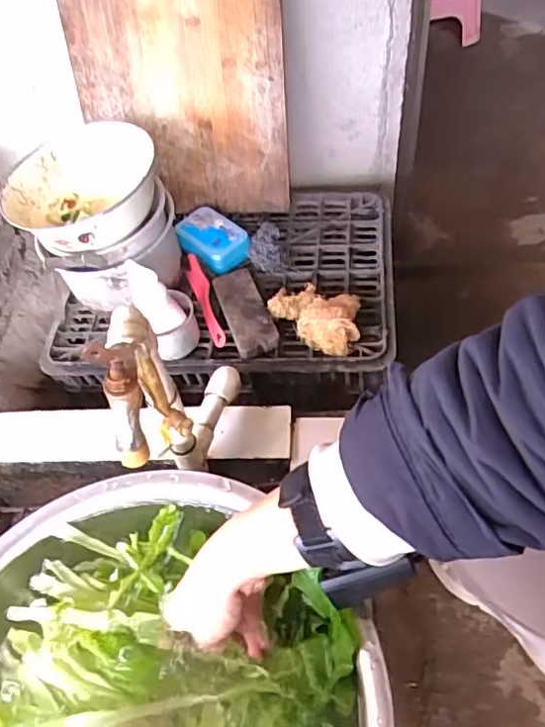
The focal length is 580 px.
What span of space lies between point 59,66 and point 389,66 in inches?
19.88

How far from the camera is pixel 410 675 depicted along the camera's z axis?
2.523ft

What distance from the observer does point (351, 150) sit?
1.040 metres

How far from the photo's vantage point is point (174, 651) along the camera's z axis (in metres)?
0.470

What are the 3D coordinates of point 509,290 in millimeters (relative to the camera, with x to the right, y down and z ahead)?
(495, -153, 1195)

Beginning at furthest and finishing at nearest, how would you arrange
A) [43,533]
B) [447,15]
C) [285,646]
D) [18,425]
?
[447,15] > [18,425] > [43,533] > [285,646]

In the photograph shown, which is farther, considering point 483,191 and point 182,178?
point 483,191

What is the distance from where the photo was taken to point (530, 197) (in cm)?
133.7

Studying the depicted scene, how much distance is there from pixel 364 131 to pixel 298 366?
1.660ft

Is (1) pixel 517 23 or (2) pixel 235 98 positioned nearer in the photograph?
(2) pixel 235 98

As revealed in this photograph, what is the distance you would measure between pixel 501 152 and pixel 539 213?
24.4 centimetres

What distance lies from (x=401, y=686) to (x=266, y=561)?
49.5cm

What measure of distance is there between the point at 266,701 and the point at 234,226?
631mm

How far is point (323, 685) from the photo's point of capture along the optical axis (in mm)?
438

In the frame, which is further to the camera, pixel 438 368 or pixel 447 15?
pixel 447 15

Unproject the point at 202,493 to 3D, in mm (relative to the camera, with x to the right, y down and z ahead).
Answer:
(-65, 119, 530)

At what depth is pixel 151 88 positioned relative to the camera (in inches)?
33.30

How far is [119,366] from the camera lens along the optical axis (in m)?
0.372

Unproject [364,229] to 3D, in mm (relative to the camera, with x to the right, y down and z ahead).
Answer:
(146, -212, 912)

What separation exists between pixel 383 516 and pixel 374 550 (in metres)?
0.047

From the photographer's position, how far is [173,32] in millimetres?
801

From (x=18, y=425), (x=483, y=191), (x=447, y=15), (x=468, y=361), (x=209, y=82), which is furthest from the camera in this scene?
(x=447, y=15)

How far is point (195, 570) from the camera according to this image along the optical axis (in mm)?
442
